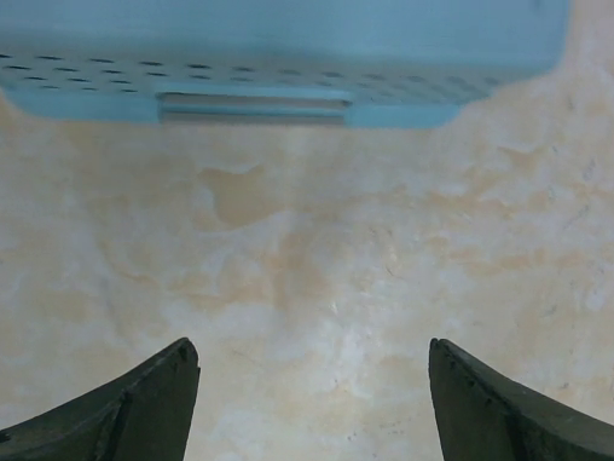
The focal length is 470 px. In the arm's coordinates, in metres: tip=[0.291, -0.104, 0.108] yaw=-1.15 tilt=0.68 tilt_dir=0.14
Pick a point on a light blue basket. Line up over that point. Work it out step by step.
Light blue basket: at (361, 63)
Spot straight below the gripper: (274, 288)
Gap right in the picture ≈ 0.019 m
Gap up in the picture ≈ 0.088 m
Picture right, in the arm's axes = (cos(yaw), sin(yaw)) = (cos(-1.15), sin(-1.15)) = (0.408, -0.913)
Picture up, in the arm's axes = (-sin(yaw), cos(yaw)) = (0.913, 0.408)
Move = gap right × picture right + gap up × picture up = 0.019 × (0.408, -0.913) + 0.088 × (0.913, 0.408) = (0.088, 0.019) m
New position = tip + move = (0.291, -0.104) + (0.088, 0.019) = (0.379, -0.085) m
Distance to move = √(0.088² + 0.019²) = 0.090 m
Lined up before moving (within 0.02 m)? 0.090 ≥ 0.02, so no
